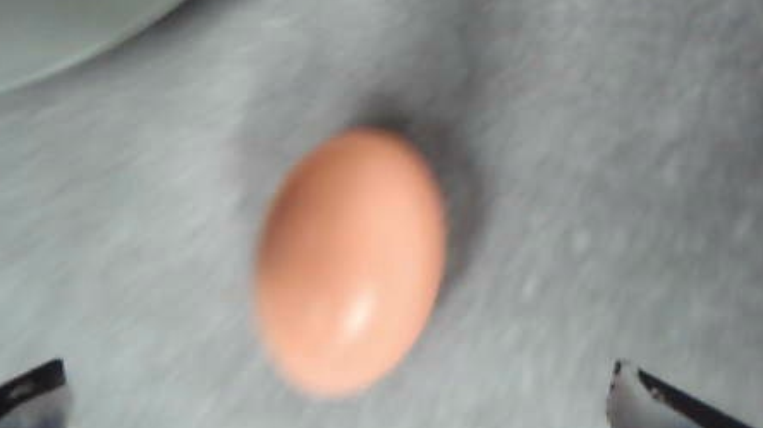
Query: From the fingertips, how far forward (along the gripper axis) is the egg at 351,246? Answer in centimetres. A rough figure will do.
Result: 4
